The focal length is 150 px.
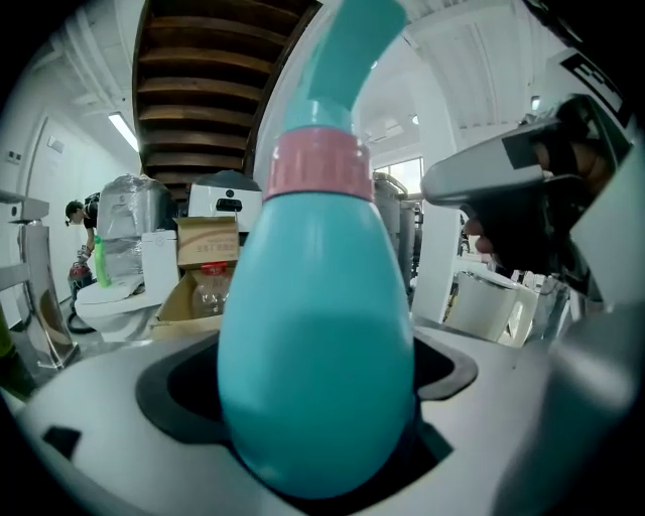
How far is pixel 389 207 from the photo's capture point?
2.899 ft

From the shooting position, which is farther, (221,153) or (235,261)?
(221,153)

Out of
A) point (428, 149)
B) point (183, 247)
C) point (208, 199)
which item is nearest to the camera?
point (183, 247)

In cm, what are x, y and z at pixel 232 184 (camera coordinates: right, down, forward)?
(-58.7, -47.2, 85.2)

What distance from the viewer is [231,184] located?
33.38 inches

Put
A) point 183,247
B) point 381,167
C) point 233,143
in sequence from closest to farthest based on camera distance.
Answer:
point 183,247
point 233,143
point 381,167

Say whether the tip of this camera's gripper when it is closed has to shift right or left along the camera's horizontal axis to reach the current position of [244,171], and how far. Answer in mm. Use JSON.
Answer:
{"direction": "left", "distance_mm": 986}

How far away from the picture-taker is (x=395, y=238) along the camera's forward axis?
0.990m

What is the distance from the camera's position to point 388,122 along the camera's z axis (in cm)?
424.8

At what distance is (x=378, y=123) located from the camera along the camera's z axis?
4427 mm

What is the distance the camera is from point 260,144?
63.80 inches

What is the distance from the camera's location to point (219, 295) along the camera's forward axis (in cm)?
57.3

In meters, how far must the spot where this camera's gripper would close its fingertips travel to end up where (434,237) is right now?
1.182

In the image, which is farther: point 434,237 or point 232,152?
point 232,152

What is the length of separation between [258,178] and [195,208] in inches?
42.73

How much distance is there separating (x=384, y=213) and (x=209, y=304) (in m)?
1.016

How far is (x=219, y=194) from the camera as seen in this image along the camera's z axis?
807mm

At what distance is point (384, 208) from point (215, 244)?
3.115 feet

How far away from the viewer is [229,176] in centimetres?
84.4

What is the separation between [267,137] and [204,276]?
1585mm

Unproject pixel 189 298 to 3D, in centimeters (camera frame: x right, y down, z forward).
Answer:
(-61.1, 19.2, 55.9)

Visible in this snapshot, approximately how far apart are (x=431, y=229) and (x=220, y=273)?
53.32 inches

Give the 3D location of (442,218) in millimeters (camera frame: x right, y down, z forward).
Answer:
(846, -276, 889)

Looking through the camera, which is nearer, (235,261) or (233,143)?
(235,261)

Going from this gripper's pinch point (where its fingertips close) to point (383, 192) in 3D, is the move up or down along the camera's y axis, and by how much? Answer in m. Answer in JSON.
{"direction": "up", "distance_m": 0.434}

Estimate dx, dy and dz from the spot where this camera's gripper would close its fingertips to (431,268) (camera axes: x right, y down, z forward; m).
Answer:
(0.801, 0.030, 0.874)
